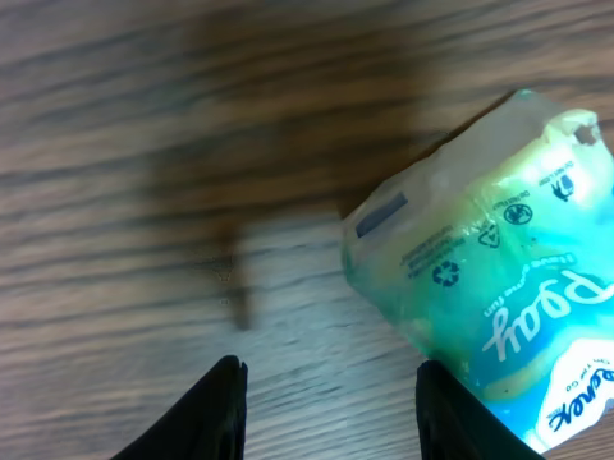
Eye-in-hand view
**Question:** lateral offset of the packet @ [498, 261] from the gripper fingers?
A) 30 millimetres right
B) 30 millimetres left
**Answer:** A)

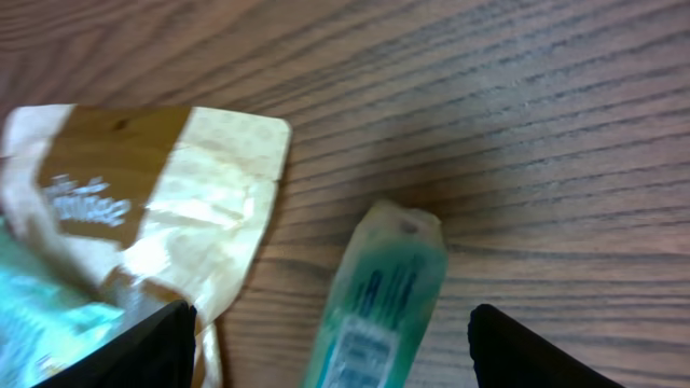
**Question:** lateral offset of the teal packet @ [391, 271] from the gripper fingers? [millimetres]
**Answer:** 13 millimetres right.

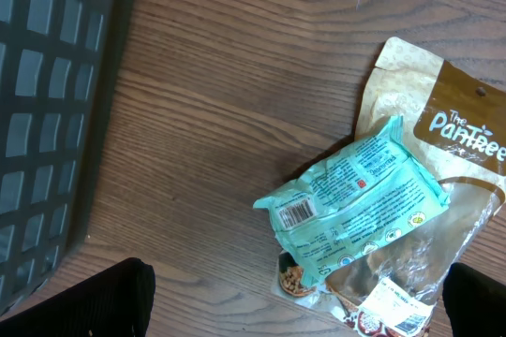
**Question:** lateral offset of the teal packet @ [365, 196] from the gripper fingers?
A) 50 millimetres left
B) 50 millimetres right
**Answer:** B)

